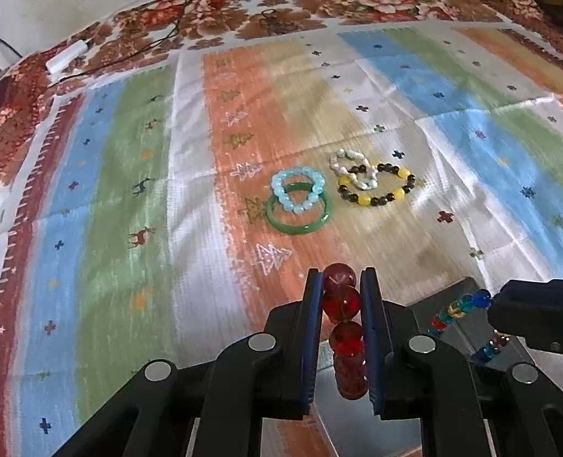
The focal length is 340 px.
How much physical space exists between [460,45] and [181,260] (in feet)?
2.482

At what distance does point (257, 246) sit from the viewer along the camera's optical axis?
0.347m

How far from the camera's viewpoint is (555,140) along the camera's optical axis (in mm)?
389

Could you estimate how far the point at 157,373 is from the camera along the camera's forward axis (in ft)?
0.237

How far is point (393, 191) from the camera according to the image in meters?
0.365

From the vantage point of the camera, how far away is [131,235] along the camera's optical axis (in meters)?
0.370

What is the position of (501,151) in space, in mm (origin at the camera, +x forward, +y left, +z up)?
(390, -306, 106)

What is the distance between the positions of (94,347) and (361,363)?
28.6 centimetres

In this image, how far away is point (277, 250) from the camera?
1.119ft

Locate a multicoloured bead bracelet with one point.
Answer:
[467, 322]

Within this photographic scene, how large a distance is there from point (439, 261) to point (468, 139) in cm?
21.7

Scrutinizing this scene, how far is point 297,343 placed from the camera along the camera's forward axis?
0.083 metres

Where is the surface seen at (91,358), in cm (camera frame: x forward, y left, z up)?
(27.8, 19.1, -12.9)

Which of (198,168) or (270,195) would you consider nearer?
(270,195)

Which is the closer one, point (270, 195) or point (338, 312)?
point (338, 312)

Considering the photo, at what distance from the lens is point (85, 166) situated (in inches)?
18.48

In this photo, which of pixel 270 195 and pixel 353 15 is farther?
pixel 353 15

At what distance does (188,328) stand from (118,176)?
0.266m
